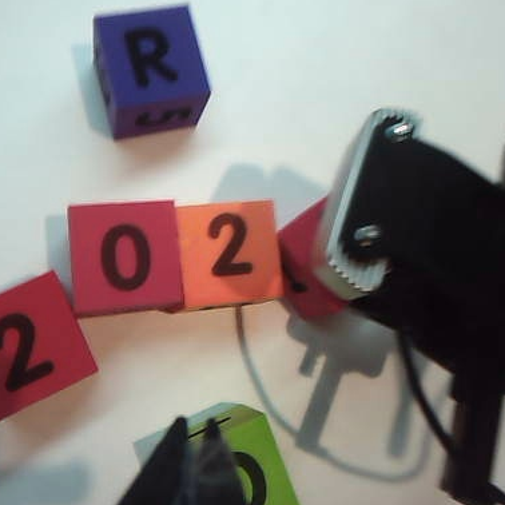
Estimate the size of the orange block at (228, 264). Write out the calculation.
Actual span: about 5.0 cm
Edges: (222, 203), (233, 303)
Span in pixels = sqrt((233 - 222)^2 + (303 - 203)^2) = 101 px
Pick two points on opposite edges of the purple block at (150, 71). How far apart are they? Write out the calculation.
Actual span: about 6.5 cm
Edges: (140, 12), (161, 129)
Span in pixels = sqrt((161 - 140)^2 + (129 - 12)^2) = 119 px
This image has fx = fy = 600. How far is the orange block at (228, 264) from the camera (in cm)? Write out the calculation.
Distance from the camera = focal length * actual span / span in pixels = 600 * 5.0 / 101 = 29.7 cm
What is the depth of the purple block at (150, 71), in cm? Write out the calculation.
Distance from the camera = focal length * actual span / span in pixels = 600 * 6.5 / 119 = 32.8 cm
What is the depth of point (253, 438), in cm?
28.4
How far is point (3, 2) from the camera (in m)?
0.349
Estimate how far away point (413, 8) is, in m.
0.421
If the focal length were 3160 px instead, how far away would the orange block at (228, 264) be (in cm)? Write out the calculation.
Distance from the camera = focal length * actual span / span in pixels = 3160 * 5.0 / 101 = 156.4 cm
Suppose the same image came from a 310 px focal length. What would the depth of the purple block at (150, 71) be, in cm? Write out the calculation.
Distance from the camera = focal length * actual span / span in pixels = 310 * 6.5 / 119 = 16.9 cm
